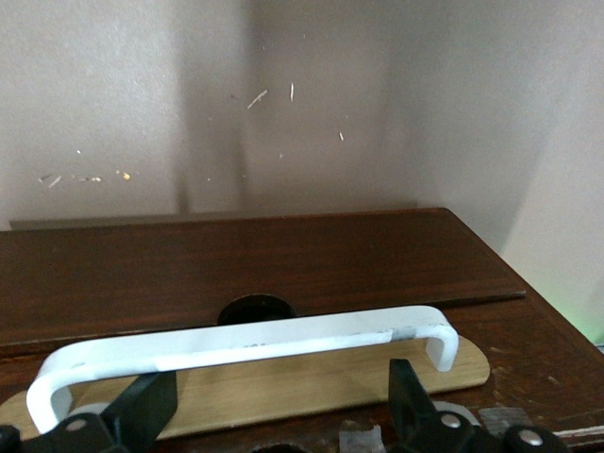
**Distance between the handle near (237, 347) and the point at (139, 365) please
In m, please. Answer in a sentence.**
A string stretched from the handle near (237, 347) to the point at (139, 365) would measure 0.034 metres.

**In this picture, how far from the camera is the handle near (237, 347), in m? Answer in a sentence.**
The picture puts the handle near (237, 347) at a depth of 0.133 metres.

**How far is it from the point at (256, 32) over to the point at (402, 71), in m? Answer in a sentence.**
In the real scene, the point at (256, 32) and the point at (402, 71) are separated by 0.100 metres, point to point.

